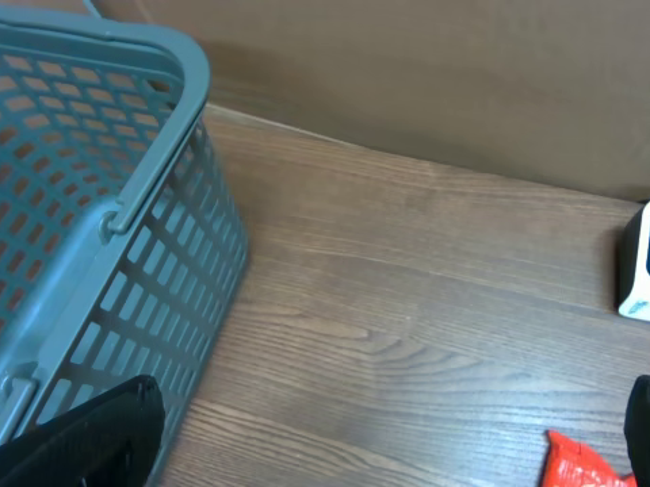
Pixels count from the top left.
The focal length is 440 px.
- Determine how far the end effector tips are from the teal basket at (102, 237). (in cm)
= 26.3
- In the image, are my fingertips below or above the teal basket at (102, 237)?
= below
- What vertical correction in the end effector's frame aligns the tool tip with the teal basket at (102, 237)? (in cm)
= 4.7 down
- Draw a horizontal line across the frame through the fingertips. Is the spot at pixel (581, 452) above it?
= no
